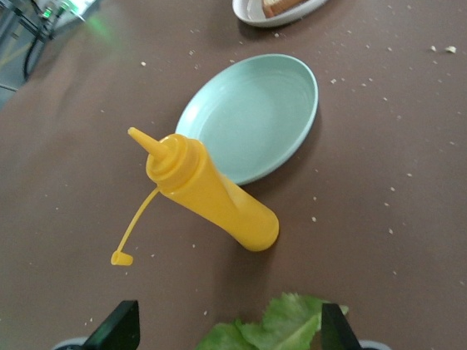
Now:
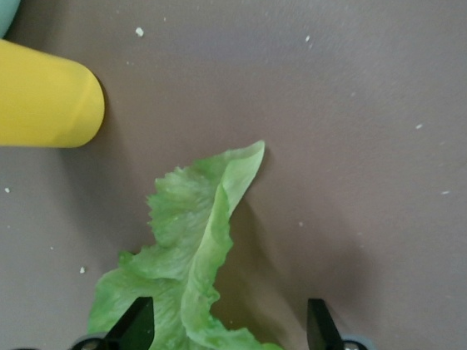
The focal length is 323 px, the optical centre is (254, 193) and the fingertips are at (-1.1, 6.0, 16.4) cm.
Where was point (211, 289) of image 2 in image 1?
out of view
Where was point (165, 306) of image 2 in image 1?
out of view
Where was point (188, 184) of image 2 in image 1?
[297, 304]
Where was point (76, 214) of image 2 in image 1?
[223, 281]
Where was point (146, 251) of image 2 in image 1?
[253, 325]
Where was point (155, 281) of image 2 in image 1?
[247, 344]
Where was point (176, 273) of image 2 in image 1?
[263, 347]
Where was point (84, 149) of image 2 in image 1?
[252, 254]
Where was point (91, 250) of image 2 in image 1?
[216, 305]
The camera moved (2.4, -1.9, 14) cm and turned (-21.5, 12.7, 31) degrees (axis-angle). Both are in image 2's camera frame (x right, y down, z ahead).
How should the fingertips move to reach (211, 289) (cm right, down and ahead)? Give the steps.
Same point in image 1: out of view, so can't triangulate
Depth by eye: about 14.5 cm
Right of the camera = (x - centre x) * depth / focal length = (211 - 254) * 14.5 / 323 = -1.9 cm
Down from the camera = (y - centre y) * depth / focal length = (289 - 193) * 14.5 / 323 = 4.3 cm
From the fingertips = (right, down, depth) - fingertips = (-1.9, 4.3, 14.5) - (-1.1, 6.0, 16.4) = (-0.8, -1.7, -1.9) cm
Would the fingertips close on that exact spot? no
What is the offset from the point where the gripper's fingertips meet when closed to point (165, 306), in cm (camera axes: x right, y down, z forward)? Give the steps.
Same point in image 1: out of view, so can't triangulate
Depth by eye: about 16.5 cm
Right of the camera = (x - centre x) * depth / focal length = (165 - 254) * 16.5 / 323 = -4.5 cm
Down from the camera = (y - centre y) * depth / focal length = (306 - 193) * 16.5 / 323 = 5.8 cm
From the fingertips = (right, down, depth) - fingertips = (-4.5, 5.8, 16.5) - (-1.1, 6.0, 16.4) = (-3.4, -0.2, 0.1) cm
Would the fingertips close on that exact spot? maybe
